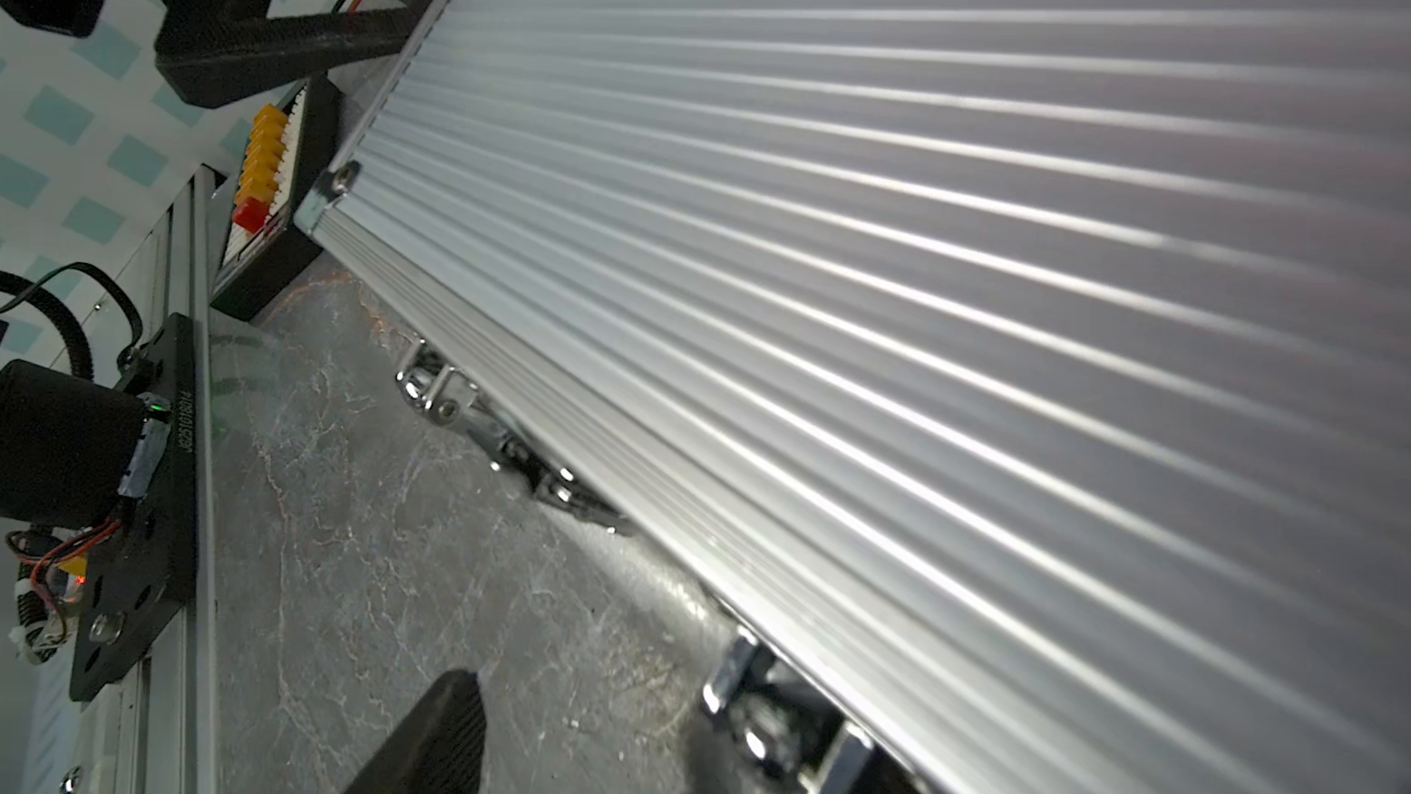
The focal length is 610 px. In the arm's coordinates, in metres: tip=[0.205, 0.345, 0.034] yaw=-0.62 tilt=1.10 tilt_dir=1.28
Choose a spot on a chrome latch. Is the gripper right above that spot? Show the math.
Chrome latch: pixel (786, 740)
Spot straight below the gripper: (723, 725)
Error right in the image ≈ 0.012 m
Error up in the image ≈ -0.003 m
Image right, in the arm's axes = (cos(yaw), sin(yaw)) = (cos(-0.62), sin(-0.62)) = (0.814, -0.581)
Image up, in the arm's axes = (-sin(yaw), cos(yaw)) = (0.581, 0.814)
Move = error right · image right + error up · image up = 0.012 · (0.814, -0.581) + (-0.003) · (0.581, 0.814) = (0.008, -0.009) m
Target = tip + move = (0.205, 0.345) + (0.008, -0.009) = (0.213, 0.336) m
Distance to move = √(0.008² + (-0.009)²) = 0.012 m
Lined up (within 0.02 m)? 0.012 < 0.02, so yes
